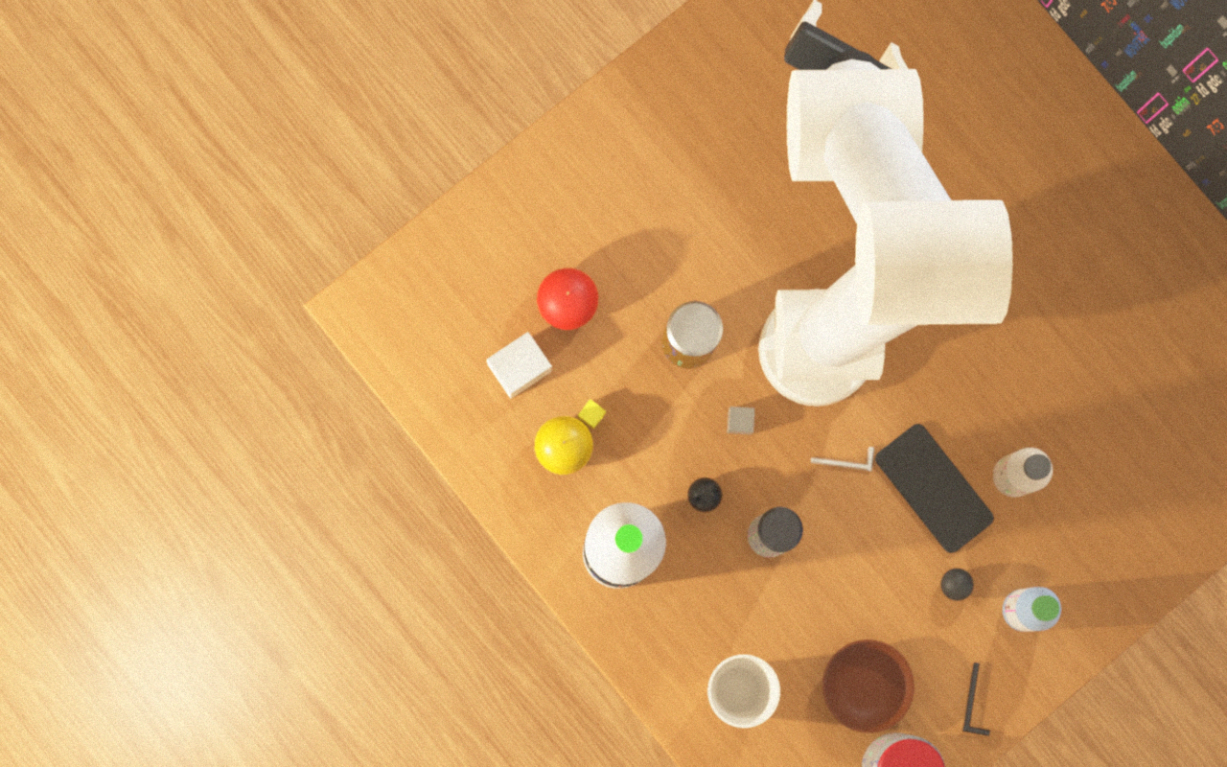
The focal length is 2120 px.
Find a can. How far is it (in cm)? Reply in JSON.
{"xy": [691, 335], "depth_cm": 249.8}
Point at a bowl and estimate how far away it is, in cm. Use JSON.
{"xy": [868, 685], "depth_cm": 257.0}
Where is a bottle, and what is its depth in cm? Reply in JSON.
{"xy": [623, 545], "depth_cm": 227.5}
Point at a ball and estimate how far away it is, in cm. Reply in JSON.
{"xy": [957, 584], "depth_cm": 255.3}
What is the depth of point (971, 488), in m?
2.600
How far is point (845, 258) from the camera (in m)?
2.640
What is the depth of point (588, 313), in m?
2.566
